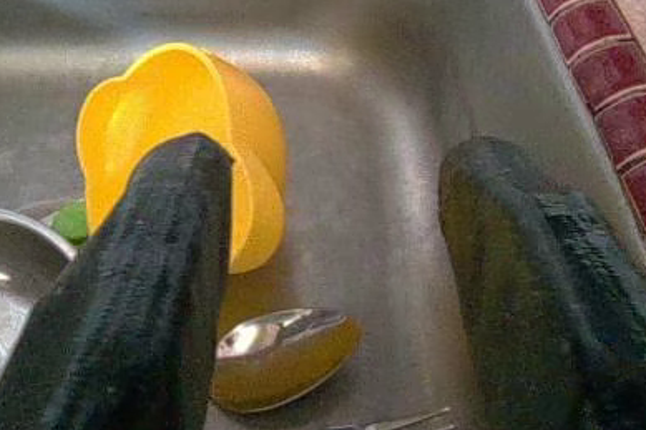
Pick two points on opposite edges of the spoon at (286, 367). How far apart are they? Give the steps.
Real span ≈ 3.3 cm
Edge pixels: (270, 314), (296, 398)
Apparent span = √((296 − 270)² + (398 − 314)²) = 88 px
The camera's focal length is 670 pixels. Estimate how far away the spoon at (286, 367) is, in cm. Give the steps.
Distance from the camera = focal length × real span / apparent span = 670 × 3.3 / 88 = 25.1 cm
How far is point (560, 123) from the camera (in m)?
0.200
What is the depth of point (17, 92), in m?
0.391
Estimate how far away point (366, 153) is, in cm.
34.7
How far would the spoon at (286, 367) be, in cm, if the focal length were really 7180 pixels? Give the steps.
Distance from the camera = focal length × real span / apparent span = 7180 × 3.3 / 88 = 269.2 cm
